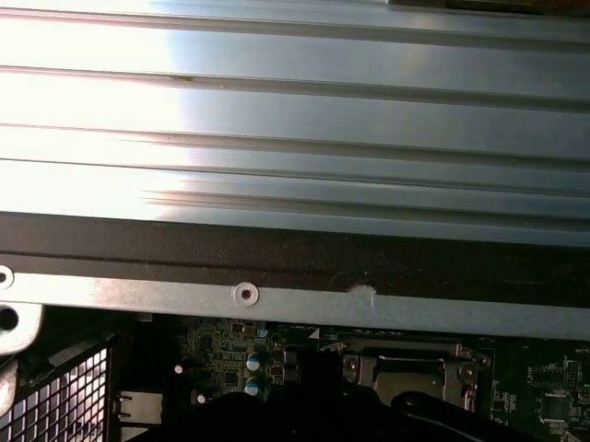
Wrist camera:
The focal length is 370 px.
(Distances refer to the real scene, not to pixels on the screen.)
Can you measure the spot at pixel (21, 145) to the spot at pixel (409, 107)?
11 inches
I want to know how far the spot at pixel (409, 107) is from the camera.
10 inches
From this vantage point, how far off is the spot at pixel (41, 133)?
10 inches
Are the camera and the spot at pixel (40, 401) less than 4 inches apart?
no
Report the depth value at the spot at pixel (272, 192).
10 inches
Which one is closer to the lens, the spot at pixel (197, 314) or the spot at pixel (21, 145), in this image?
the spot at pixel (197, 314)
